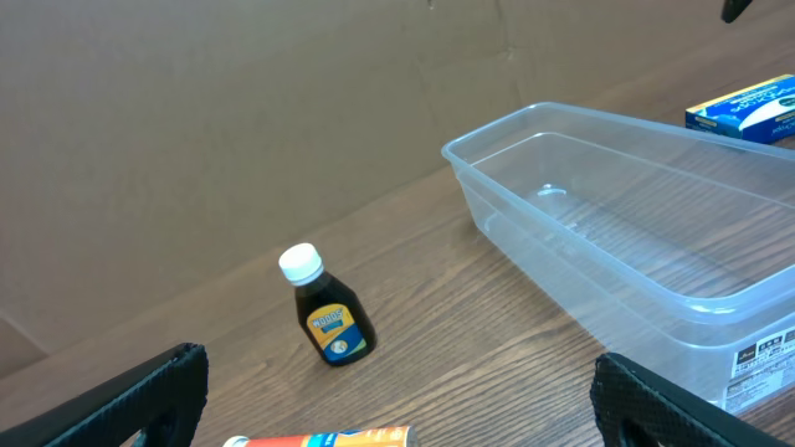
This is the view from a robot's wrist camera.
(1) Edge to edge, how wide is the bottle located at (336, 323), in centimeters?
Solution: 4.8 cm
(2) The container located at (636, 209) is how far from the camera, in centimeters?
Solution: 36.5 cm
